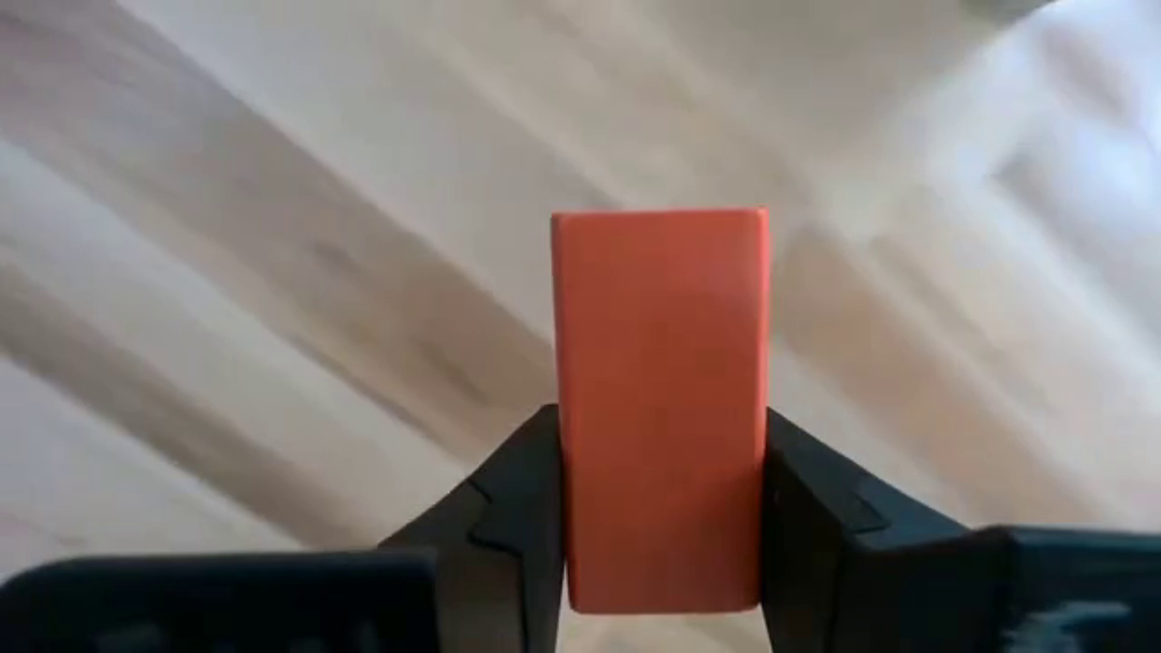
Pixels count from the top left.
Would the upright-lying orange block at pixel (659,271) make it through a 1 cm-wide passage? No.
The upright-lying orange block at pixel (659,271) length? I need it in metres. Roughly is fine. 0.06 m, roughly.
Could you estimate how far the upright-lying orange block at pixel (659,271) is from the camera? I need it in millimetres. I'd estimate 77 mm.
